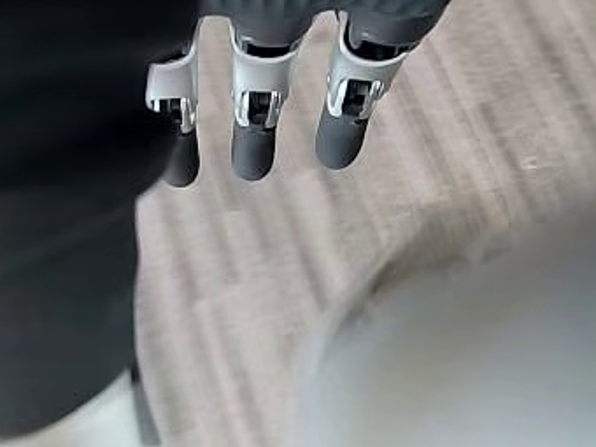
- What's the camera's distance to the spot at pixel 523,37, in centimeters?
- 59.5 cm
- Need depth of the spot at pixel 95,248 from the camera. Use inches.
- 2.4 in
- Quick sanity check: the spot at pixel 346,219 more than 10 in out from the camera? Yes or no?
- Yes
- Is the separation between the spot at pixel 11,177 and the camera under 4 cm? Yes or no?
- No
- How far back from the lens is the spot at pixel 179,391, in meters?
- 0.704 m
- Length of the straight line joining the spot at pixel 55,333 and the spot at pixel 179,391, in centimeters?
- 69.1 cm
